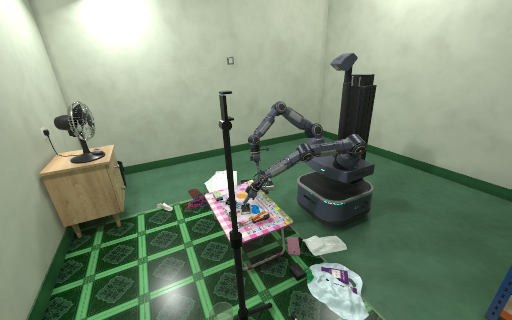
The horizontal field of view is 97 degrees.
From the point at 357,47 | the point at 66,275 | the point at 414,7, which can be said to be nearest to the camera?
the point at 66,275

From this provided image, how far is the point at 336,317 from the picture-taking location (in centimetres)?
108.0

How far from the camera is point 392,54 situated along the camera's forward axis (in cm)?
248.8

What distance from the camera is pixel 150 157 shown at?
8.961ft

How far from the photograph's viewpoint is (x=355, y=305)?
1.105 meters

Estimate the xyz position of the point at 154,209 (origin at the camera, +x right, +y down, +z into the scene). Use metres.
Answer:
(-0.889, 0.434, 1.980)

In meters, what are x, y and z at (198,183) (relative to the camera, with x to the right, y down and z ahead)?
(-0.609, 0.249, 2.393)

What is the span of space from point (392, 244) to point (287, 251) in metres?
0.698

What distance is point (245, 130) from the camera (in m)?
3.182

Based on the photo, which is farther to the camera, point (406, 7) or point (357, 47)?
point (357, 47)

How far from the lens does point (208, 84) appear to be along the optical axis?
2.753 meters

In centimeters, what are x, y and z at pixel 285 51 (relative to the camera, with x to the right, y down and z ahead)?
(39.9, -146.9, 306.0)

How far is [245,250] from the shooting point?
1.496 metres

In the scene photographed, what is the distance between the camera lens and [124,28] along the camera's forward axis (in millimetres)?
2223

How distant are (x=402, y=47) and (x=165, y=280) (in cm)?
299.7

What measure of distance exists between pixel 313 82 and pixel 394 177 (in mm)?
1828

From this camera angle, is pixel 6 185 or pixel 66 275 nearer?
pixel 6 185

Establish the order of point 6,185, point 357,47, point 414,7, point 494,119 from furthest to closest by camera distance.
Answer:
point 357,47 → point 414,7 → point 494,119 → point 6,185

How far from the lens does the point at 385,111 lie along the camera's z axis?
2.695 metres

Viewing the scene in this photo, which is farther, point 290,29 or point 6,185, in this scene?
point 290,29

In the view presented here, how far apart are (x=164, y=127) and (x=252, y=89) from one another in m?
1.230

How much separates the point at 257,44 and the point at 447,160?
245.8 cm

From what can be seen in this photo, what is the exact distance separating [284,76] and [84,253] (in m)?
2.901
